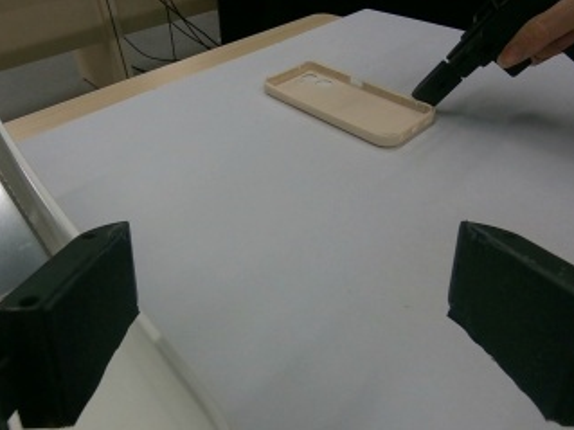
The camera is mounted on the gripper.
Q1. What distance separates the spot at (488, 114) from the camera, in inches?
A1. 15.4 inches

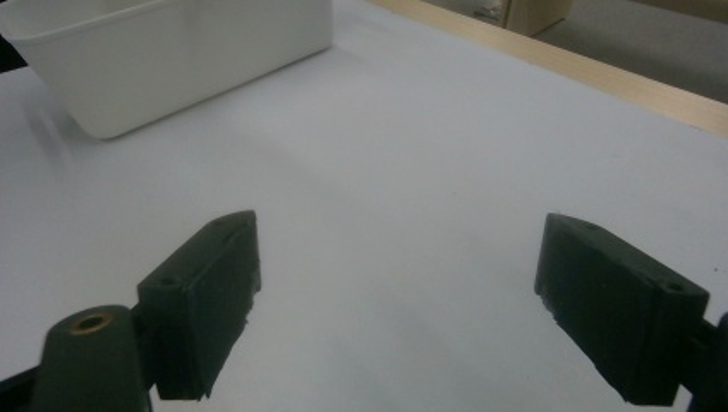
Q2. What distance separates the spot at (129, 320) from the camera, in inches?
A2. 2.4 inches

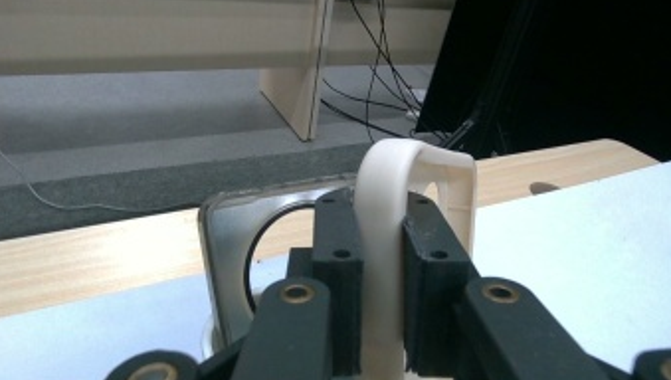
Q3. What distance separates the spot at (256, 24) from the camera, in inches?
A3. 57.5 inches

